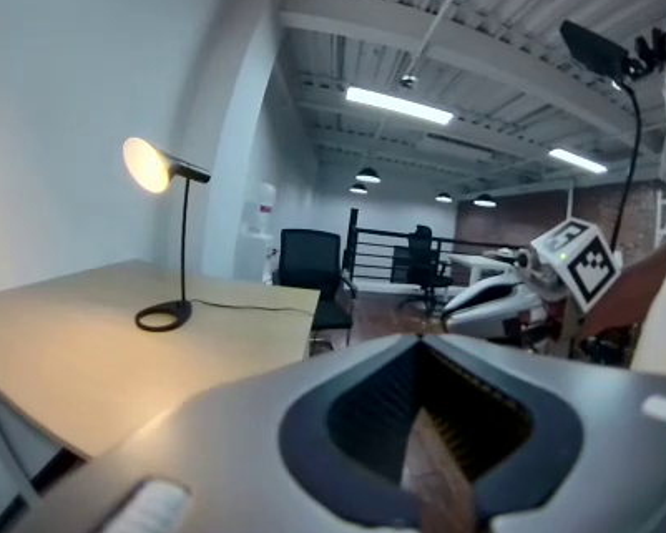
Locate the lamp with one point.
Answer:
[148,166]

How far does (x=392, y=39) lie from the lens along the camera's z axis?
4.383ft

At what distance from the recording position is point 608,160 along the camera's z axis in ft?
7.492

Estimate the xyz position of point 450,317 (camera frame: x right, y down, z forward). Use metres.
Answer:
(0.124, 0.060, 0.254)

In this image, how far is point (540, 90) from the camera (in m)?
1.323

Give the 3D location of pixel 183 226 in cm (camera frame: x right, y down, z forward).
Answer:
(-44.8, -10.2, 72.6)

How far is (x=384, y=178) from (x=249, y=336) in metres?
4.057

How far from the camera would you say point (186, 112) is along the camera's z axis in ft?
4.057

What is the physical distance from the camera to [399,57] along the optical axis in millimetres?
1955

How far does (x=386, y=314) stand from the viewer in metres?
2.831

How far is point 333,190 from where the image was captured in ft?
14.030

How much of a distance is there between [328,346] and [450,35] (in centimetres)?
261.4

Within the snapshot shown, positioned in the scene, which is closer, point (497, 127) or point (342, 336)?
point (342, 336)

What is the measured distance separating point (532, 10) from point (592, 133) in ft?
8.451

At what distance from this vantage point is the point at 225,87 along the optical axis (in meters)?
1.252

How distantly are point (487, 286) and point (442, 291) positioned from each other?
330.0 centimetres

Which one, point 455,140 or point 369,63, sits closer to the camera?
point 369,63

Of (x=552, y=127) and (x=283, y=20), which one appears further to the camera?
(x=552, y=127)
